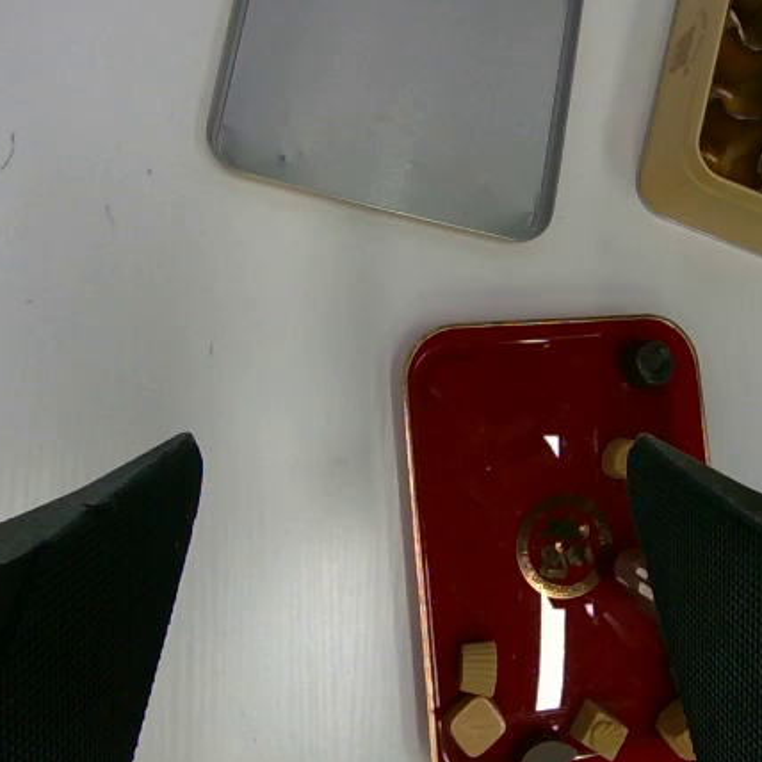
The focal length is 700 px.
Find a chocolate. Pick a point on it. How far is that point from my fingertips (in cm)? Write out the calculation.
Where the fingertips would meet: pixel (413, 458), depth ~ 14.9 cm
Chocolate: pixel (479, 666), depth ~ 34.3 cm
Forward = object depth - fingertip depth = 34.3 - 14.9 = 19.4 cm
Right of the fingertips ~ 2.8 cm
Down from the fingertips ~ 12.7 cm
Straight-line distance = sqrt(forward**2 + right**2 + down**2) = sqrt(19.4**2 + 2.8**2 + 12.7**2) = 23.4 cm
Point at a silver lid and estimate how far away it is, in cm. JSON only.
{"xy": [392, 84], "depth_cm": 37.9}
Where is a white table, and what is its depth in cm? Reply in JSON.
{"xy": [72, 298], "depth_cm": 33.1}
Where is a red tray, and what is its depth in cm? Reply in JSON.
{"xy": [481, 405], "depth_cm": 37.2}
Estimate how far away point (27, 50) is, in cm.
33.7
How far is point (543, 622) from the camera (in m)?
0.368
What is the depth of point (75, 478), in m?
0.324
